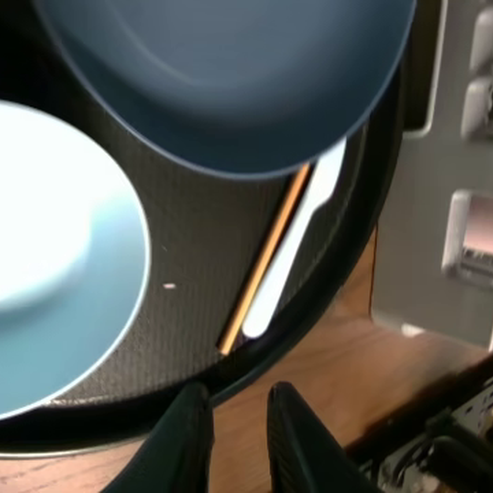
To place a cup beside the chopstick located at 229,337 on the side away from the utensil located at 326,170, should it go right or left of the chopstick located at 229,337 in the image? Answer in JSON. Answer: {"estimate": "left"}
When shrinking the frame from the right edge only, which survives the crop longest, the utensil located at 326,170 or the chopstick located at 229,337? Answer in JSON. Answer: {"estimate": "the chopstick"}
